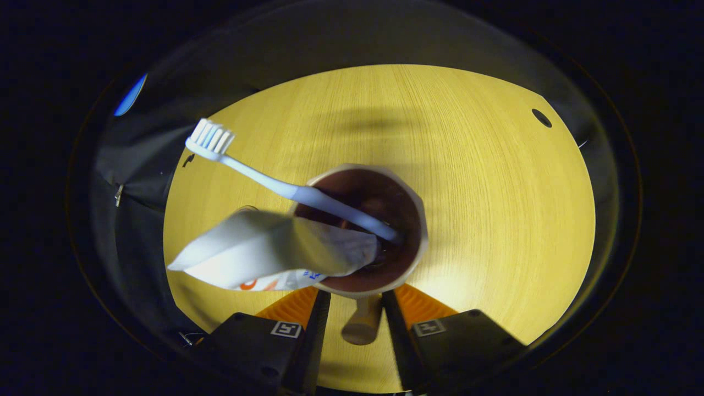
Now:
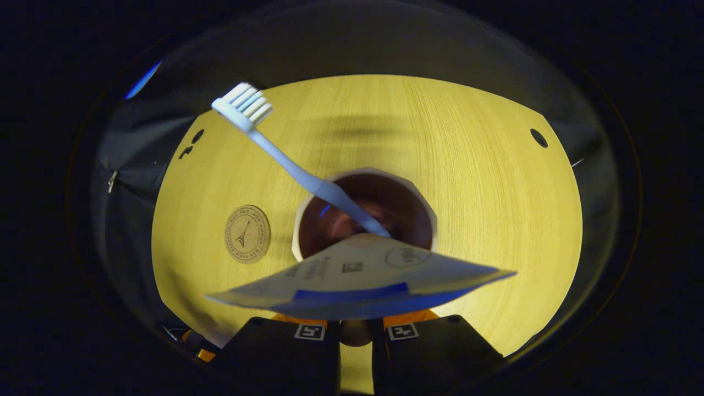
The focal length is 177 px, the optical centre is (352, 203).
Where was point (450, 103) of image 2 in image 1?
[443, 87]
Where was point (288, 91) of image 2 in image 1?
[279, 92]
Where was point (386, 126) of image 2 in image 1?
[378, 117]
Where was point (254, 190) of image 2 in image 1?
[252, 191]
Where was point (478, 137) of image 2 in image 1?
[476, 119]
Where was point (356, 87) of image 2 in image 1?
[345, 81]
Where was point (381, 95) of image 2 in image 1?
[371, 86]
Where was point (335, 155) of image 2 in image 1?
[327, 151]
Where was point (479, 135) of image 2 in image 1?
[477, 117]
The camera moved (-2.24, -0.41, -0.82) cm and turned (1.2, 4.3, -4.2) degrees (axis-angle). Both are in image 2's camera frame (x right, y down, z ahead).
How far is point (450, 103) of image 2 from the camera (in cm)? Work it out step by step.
Match in image 1: (443, 87)
Lens distortion: too large to triangulate
Depth by eye ~ 24.2 cm
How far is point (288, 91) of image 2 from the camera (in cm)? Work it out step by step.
Match in image 1: (279, 92)
Lens distortion: too large to triangulate
Depth by eye ~ 30.3 cm
